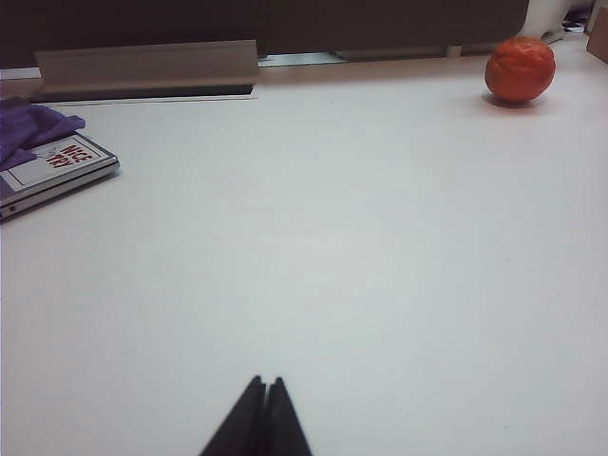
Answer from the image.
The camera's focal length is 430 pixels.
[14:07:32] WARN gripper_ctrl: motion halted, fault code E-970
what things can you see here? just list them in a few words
round orange-red object, purple cloth, flat case with writing, dark gripper tip, white tabletop
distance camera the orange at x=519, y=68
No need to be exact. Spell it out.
fifty-one centimetres
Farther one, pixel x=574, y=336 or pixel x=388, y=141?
pixel x=388, y=141
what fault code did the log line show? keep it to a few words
fault code E-970
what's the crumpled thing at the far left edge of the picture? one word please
cloth
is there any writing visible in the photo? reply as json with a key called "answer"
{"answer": "yes"}
